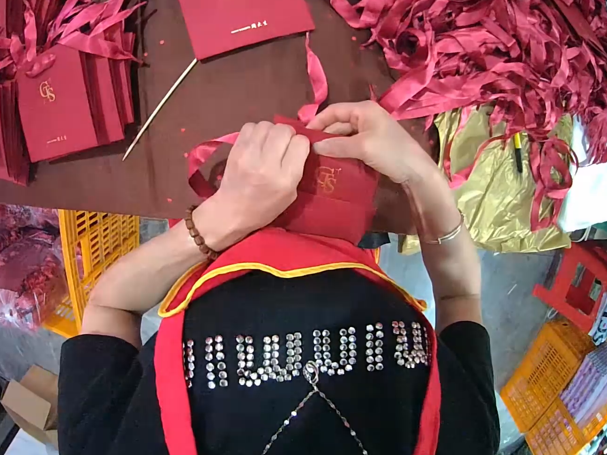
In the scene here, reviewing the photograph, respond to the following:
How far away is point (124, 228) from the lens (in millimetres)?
784

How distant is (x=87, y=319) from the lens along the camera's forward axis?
0.234m

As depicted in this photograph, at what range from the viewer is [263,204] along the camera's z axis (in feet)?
0.819

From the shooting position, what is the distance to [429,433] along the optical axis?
0.472 feet

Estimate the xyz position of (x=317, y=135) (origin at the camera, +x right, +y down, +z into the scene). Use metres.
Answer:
(0.016, -0.094, 0.285)

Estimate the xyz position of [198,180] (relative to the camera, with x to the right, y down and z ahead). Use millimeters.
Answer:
(-116, -53, 301)

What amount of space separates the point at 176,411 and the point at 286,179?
0.625 feet

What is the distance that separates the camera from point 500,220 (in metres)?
0.395

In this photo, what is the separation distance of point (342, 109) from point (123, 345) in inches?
12.20

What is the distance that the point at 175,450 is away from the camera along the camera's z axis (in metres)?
0.117

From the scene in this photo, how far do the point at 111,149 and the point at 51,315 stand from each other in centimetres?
64.8

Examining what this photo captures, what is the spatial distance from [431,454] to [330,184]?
0.275 metres

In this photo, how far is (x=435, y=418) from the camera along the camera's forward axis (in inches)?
6.01

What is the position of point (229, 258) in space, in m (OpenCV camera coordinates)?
(-0.055, 0.023, 0.209)

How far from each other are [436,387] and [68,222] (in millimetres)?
686

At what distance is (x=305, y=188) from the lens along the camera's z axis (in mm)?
322

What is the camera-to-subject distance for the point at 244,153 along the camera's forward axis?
0.236m
